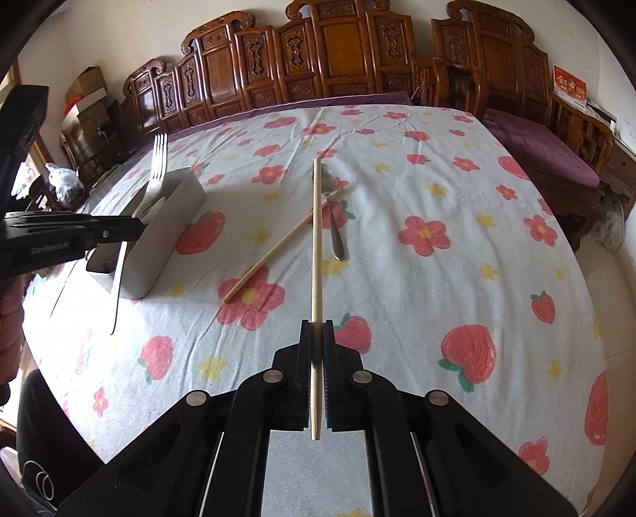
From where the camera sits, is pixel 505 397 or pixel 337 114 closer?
pixel 505 397

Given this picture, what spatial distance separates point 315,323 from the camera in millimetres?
119

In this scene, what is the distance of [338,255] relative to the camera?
0.761ft

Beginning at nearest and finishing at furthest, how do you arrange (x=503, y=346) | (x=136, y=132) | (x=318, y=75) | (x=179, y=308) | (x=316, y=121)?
(x=503, y=346) → (x=179, y=308) → (x=316, y=121) → (x=318, y=75) → (x=136, y=132)

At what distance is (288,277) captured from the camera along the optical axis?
226 mm

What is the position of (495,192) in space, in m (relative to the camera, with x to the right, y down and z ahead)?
(0.241, -0.102, 0.255)

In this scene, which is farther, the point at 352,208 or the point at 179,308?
the point at 352,208

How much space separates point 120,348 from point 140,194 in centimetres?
26.0

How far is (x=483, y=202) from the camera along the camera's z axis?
0.246 meters

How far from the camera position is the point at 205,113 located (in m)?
1.179

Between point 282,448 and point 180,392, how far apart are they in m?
0.102

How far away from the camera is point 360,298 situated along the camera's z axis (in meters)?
0.201

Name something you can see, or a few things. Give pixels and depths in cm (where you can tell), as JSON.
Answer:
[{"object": "wooden chopstick", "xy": [315, 238]}, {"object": "white tablecloth", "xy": [437, 278], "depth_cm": 19.8}, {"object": "metal spoon", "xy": [337, 235], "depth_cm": 24.8}, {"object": "purple-cushioned bench", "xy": [545, 151]}, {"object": "tray", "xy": [171, 230], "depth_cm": 28.0}]

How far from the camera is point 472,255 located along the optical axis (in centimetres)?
20.5

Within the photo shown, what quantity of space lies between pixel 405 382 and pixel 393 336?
3.7 cm

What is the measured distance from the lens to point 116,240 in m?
0.136

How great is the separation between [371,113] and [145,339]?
597 mm

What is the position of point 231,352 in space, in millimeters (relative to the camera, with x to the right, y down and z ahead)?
(-71, 71, 188)
